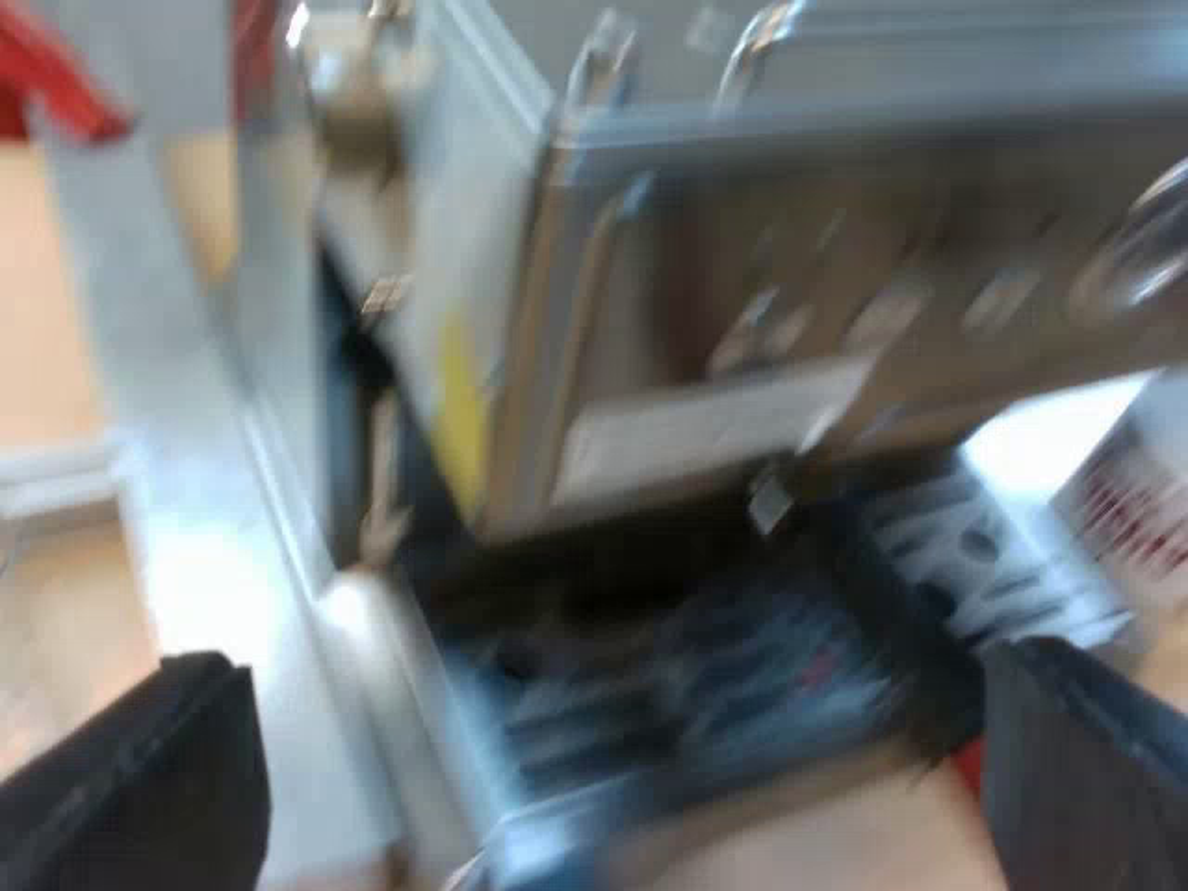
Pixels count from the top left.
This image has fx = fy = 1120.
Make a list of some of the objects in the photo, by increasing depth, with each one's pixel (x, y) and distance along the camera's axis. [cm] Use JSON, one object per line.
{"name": "silver metal machine", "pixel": [632, 277], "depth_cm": 18.0}
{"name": "red plastic object", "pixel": [36, 62], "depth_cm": 54.5}

